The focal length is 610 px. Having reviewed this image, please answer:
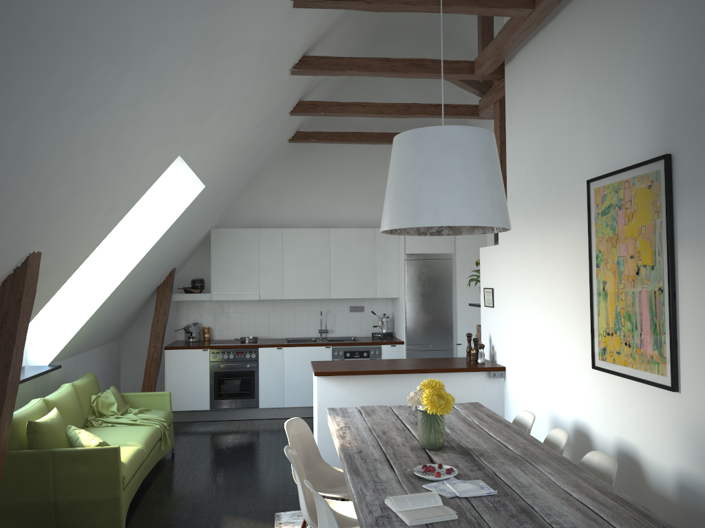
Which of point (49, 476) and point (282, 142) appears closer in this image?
point (49, 476)

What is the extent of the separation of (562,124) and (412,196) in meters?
1.79

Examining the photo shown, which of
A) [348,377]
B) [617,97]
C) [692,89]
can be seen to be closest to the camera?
[692,89]

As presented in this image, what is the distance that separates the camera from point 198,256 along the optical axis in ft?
26.6

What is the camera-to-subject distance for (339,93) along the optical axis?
8.38 m

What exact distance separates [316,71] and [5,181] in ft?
10.6

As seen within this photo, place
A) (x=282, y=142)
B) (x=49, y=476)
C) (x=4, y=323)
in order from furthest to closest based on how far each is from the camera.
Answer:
1. (x=282, y=142)
2. (x=49, y=476)
3. (x=4, y=323)

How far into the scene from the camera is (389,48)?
8.10 m

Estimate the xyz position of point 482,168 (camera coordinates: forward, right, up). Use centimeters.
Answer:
(303, 65, 47)

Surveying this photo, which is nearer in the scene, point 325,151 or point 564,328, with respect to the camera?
point 564,328

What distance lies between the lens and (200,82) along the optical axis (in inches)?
141

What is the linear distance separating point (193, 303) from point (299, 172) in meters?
2.26

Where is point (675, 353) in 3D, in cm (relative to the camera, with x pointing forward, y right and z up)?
(301, 159, -44)

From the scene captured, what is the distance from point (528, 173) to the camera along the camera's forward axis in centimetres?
483

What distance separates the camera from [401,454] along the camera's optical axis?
10.5 ft

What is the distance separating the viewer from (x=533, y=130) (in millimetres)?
4724

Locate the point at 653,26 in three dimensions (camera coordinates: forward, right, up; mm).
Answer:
(3194, 1572, 1244)

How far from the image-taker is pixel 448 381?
211 inches

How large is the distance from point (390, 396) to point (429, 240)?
2875 mm

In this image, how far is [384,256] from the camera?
7.92 metres

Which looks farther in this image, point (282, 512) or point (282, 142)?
point (282, 142)

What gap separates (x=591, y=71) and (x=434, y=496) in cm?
281

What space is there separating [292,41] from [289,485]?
3.56m
